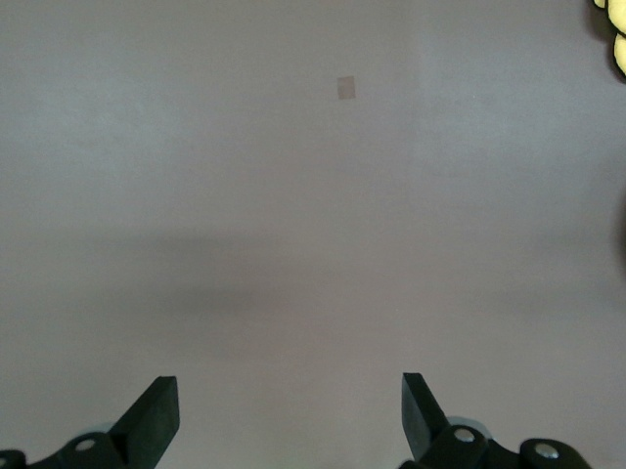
Estimate depth: the point at 250,155. [centimeters]
54 centimeters.

Is the point at 47,161 more than 20 centimeters from where the picture was taken? Write 1 for yes and 0 for no.
1

Find the distance between the point at 374,363 and the camera. [centimeters]
59 centimeters.

Tell me the distance between the point at 374,363 and the point at 47,161. [centimeters]
58 centimeters.

Give me the range from the camera to the point at 147,256. [centimeters]
58 centimeters.

Find the distance between the point at 393,337 and the camera. [centimeters]
58 centimeters.

How far do you reckon the point at 250,155 is from the point at 147,256? [centimeters]
22 centimeters.

Depth of the point at 39,355 from the viewer? [centimeters]
62 centimeters.

